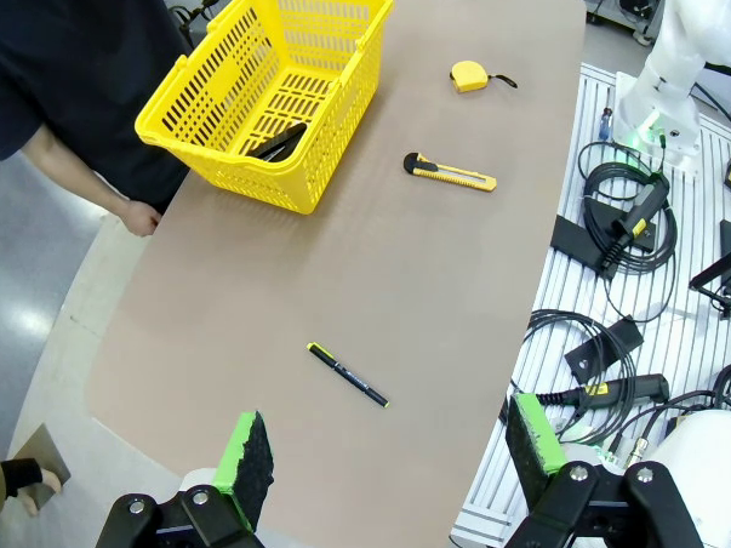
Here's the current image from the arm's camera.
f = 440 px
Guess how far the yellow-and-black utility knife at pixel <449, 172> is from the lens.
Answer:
approx. 64.7cm
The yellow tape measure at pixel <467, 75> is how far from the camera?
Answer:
approx. 69.3cm
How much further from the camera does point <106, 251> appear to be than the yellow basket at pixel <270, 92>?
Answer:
approx. 97.4cm
